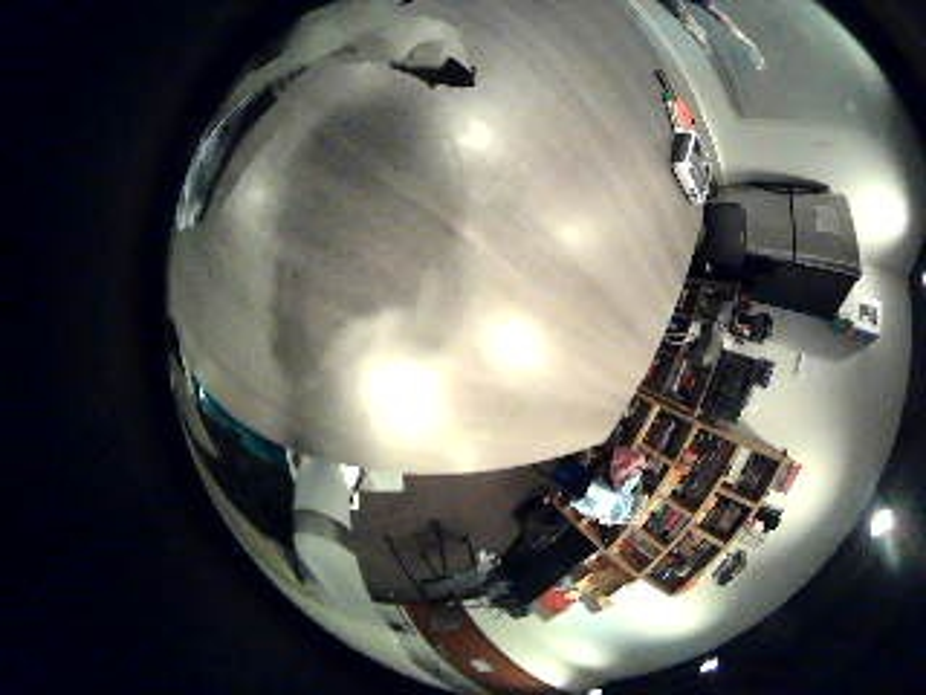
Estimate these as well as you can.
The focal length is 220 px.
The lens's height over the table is 23.2 centimeters.
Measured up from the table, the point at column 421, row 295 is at 0.0 centimeters.
